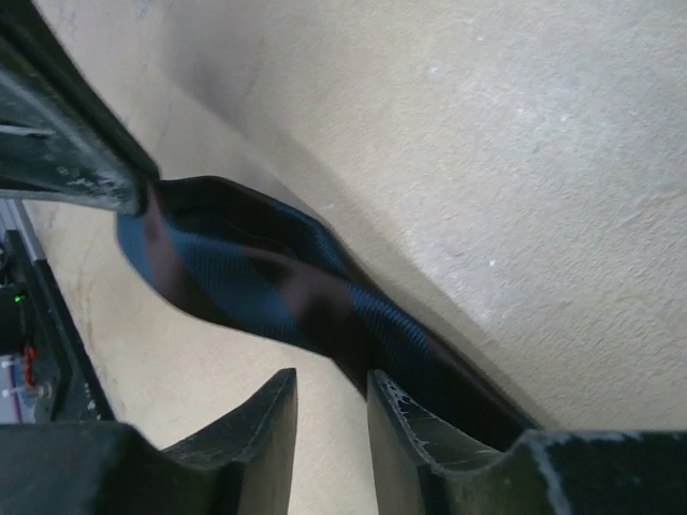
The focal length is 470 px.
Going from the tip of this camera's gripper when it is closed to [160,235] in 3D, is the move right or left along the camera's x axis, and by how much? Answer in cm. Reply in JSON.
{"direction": "left", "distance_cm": 5.8}

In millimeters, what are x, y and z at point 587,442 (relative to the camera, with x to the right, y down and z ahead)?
(18, 13, 33)

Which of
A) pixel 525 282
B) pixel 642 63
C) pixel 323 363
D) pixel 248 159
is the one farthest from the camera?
pixel 248 159

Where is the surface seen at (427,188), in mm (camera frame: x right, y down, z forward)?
(26, -21, 145)

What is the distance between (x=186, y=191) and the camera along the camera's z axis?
0.569ft

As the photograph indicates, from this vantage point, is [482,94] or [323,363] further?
[323,363]

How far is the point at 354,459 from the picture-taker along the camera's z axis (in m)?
0.170

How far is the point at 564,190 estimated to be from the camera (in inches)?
4.64

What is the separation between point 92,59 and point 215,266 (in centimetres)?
25.9

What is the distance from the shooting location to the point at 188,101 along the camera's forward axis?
0.239 m

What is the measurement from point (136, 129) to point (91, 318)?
0.510ft

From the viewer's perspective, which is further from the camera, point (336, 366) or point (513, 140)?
point (336, 366)

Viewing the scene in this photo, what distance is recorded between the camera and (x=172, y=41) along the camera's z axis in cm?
24.7

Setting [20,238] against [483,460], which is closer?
[483,460]

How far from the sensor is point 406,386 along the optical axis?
13.9 cm

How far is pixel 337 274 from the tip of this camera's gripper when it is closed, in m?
0.034

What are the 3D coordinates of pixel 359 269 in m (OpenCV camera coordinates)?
(0.005, 0.004, 0.163)

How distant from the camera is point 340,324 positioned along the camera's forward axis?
0.487 ft

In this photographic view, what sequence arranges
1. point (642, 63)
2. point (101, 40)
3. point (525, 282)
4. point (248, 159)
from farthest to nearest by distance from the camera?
1. point (101, 40)
2. point (248, 159)
3. point (525, 282)
4. point (642, 63)

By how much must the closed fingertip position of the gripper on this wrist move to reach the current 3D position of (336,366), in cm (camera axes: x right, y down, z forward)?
(0.2, 0.0, 1.6)

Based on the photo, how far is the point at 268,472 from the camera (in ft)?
0.307

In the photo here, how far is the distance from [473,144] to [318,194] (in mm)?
65

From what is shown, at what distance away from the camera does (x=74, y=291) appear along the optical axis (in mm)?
373

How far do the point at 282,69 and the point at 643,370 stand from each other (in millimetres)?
160

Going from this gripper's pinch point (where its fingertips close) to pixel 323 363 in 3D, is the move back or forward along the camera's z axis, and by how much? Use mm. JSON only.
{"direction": "forward", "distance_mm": 33}

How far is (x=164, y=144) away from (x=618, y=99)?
223 mm

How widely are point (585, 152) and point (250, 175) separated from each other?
13.6 cm
